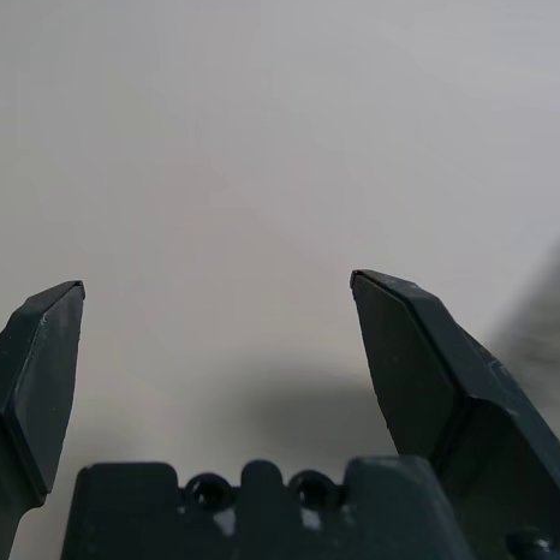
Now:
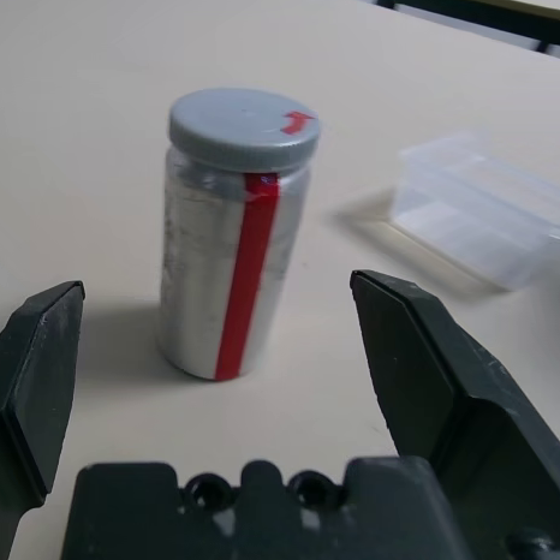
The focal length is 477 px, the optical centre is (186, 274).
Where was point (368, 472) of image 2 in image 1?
on the gripper
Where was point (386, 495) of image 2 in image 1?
on the gripper
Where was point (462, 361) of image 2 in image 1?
on the gripper
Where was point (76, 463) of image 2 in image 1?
hidden
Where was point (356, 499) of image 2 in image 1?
on the gripper
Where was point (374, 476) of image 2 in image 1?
on the gripper
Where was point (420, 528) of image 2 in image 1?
on the gripper
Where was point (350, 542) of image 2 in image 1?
on the gripper
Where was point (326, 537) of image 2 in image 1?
on the gripper
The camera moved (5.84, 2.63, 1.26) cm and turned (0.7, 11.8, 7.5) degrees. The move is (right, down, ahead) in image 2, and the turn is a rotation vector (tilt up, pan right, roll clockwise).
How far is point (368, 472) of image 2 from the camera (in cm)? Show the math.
In image 1: it moves with the camera, so can't triangulate
Estimated depth ≈ 6.2 cm
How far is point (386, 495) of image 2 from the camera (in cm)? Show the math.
In image 1: it moves with the camera, so can't triangulate
Estimated depth ≈ 5.9 cm
